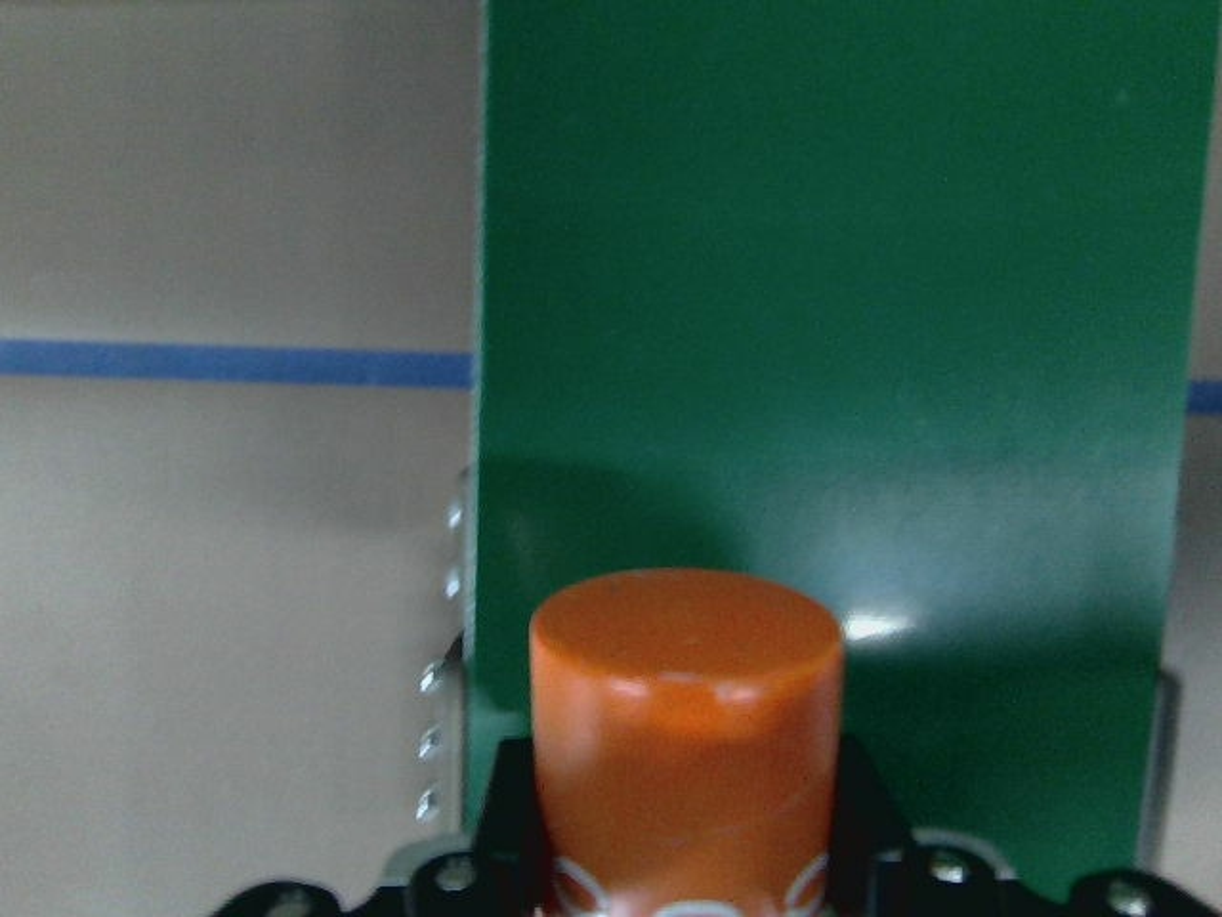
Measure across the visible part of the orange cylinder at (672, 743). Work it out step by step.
True span ≈ 4.4 cm
Endpoints: (535, 743), (837, 743)
Apparent span = 837 - 535 = 302 px
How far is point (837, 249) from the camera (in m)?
0.18
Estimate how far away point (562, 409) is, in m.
0.18
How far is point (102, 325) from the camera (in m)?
0.24
